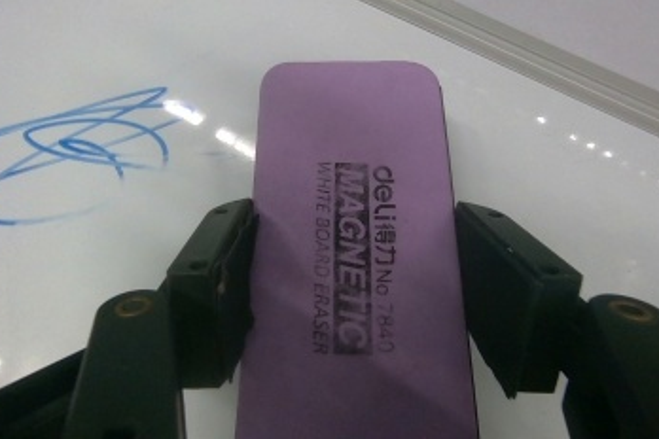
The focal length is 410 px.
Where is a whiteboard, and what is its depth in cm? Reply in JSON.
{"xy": [27, 53], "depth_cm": 14.8}
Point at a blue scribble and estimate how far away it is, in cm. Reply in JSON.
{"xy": [80, 150], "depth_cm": 13.5}
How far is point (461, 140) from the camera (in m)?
0.141
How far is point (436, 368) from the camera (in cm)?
8.0
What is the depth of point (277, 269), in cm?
8.7
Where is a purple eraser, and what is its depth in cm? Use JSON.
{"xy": [355, 369], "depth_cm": 8.0}
